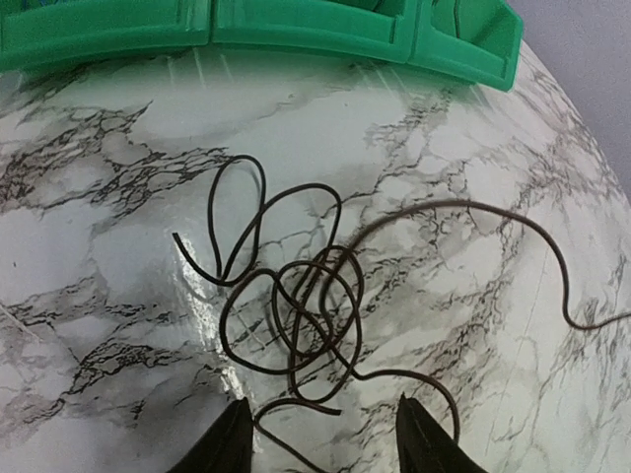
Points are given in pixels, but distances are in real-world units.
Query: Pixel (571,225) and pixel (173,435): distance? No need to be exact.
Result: 326 millimeters
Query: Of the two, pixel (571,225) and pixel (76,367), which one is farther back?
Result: pixel (571,225)
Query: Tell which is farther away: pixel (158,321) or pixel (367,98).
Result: pixel (367,98)
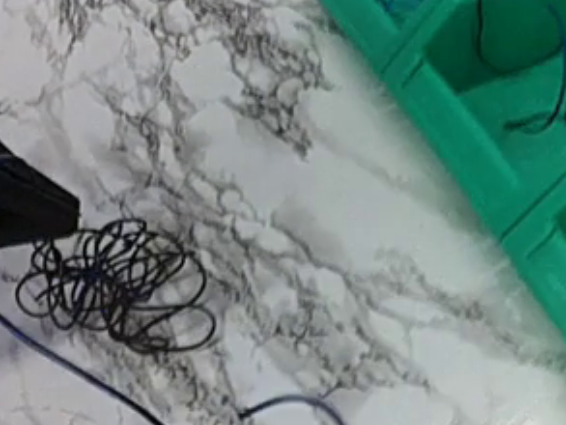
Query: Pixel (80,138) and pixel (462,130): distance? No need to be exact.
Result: 235 millimeters
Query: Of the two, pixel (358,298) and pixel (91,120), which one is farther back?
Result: pixel (91,120)
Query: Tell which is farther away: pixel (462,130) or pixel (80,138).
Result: pixel (80,138)
